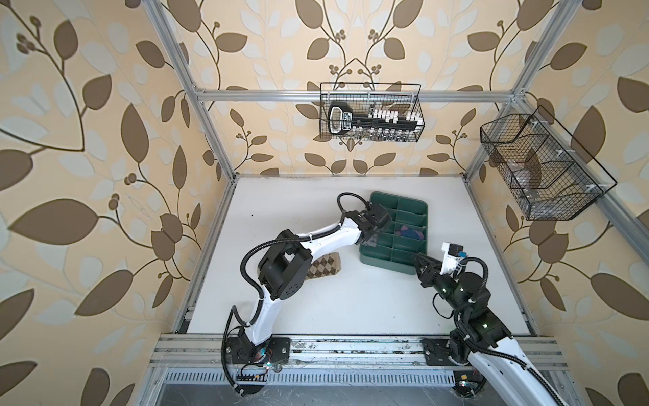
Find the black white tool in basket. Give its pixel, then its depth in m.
(377, 124), 0.840 m
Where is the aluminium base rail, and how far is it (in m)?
(180, 360), 0.740 m
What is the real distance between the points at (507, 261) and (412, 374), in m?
0.598
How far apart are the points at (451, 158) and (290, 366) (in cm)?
106.8
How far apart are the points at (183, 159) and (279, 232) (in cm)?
60.6
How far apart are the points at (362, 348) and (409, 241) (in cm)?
39.1
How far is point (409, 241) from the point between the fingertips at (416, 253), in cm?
14.1
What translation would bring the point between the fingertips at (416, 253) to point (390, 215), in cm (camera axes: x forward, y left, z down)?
-3.8, 9.0, -12.1
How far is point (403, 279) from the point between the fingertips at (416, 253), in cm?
16.4
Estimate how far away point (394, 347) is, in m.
0.762
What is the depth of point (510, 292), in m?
0.869
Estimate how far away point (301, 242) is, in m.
0.538
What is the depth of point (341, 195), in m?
0.848
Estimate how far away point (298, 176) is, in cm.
124.4
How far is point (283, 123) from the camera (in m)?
1.033
